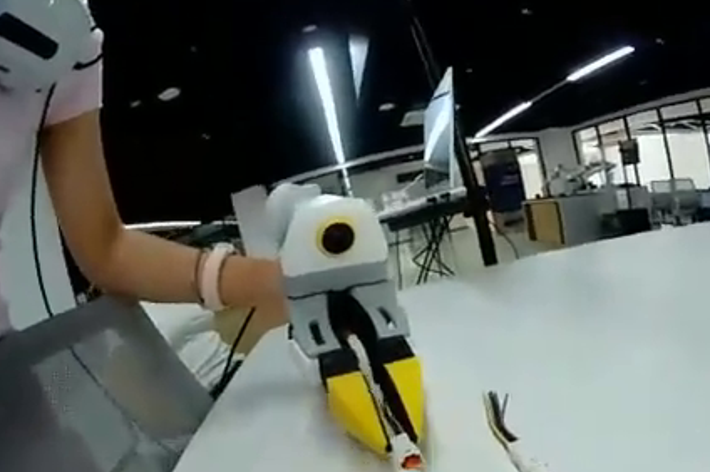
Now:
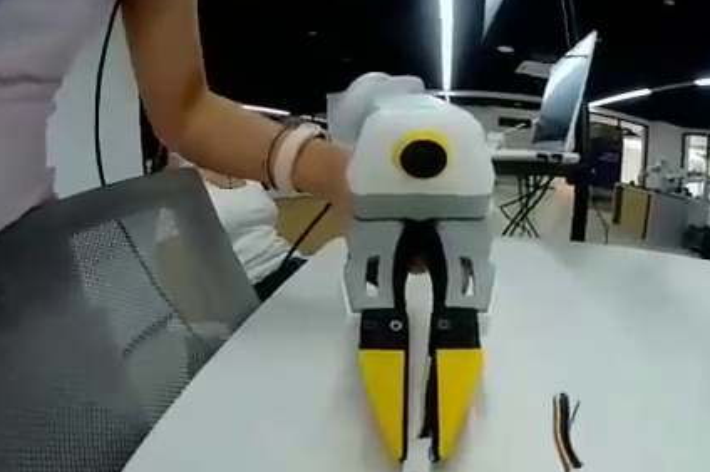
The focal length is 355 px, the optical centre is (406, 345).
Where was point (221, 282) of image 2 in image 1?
[178, 392]
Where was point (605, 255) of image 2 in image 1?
[517, 267]
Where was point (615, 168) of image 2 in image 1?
[517, 188]
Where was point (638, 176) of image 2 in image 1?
[542, 188]
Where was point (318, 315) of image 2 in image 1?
[268, 398]
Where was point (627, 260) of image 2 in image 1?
[538, 265]
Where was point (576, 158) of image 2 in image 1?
[464, 191]
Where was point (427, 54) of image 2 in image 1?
[317, 131]
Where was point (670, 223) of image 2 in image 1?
[583, 220]
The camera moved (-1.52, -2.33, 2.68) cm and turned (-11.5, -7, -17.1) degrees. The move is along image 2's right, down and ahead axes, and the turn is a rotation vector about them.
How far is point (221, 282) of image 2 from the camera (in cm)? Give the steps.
Same point in image 1: (178, 392)
Lens distortion: too large to triangulate
Depth by eye ≈ 30.5 cm
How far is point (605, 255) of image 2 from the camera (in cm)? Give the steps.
Same point in image 1: (517, 267)
Lens distortion: too large to triangulate
Depth by eye ≈ 49.2 cm
